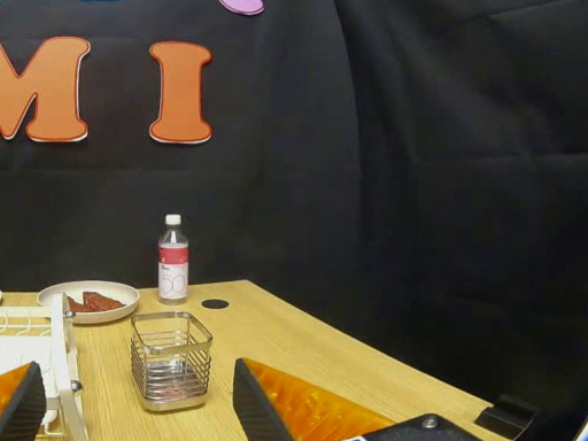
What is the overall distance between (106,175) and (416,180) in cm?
77.8

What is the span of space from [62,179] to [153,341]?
0.56 metres

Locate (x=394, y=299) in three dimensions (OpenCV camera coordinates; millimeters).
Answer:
(296, 240, 1013)

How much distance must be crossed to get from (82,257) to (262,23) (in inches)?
34.77

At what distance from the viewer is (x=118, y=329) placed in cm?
52.5

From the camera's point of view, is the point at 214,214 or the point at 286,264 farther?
the point at 286,264

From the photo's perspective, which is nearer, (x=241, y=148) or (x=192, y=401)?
(x=192, y=401)

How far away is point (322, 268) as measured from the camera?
1.06m

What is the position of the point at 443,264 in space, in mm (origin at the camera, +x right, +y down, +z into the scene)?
(401, 123, 916)

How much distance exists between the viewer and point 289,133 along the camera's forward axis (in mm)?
981

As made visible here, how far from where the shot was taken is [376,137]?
1.02m

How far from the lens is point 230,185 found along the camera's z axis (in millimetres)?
928

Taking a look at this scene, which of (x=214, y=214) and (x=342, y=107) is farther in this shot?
(x=342, y=107)

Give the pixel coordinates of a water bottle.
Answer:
[175,260]

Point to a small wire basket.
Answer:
[171,358]

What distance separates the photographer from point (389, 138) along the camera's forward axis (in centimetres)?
99.6

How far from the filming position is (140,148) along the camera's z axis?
0.81m

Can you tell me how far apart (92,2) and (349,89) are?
752mm

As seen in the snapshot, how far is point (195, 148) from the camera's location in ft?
2.87
